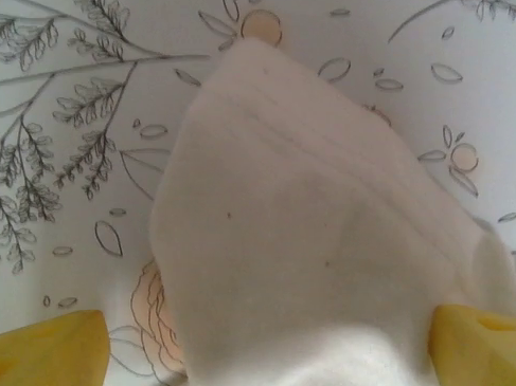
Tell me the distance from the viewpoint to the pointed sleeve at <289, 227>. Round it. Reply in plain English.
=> Somewhere near 0.09 meters.
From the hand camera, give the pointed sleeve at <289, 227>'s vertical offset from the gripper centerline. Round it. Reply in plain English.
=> Roughly 0.02 meters up.
